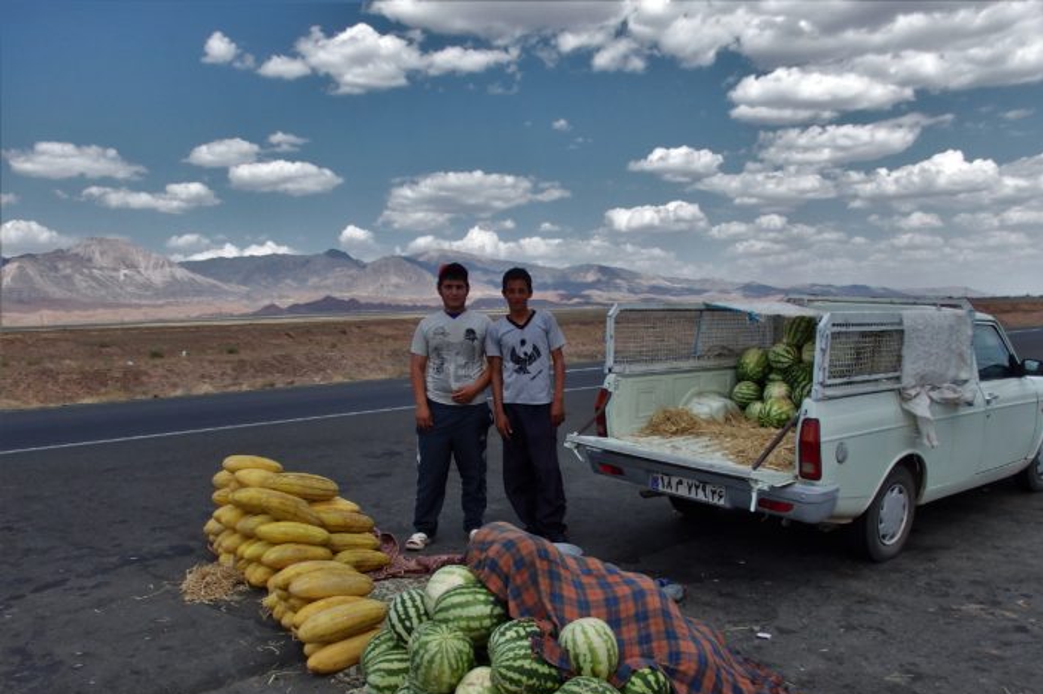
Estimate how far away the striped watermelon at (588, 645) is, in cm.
397.1
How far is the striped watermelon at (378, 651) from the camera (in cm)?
457.4
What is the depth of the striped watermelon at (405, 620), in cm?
460.2
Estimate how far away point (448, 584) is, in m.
4.676
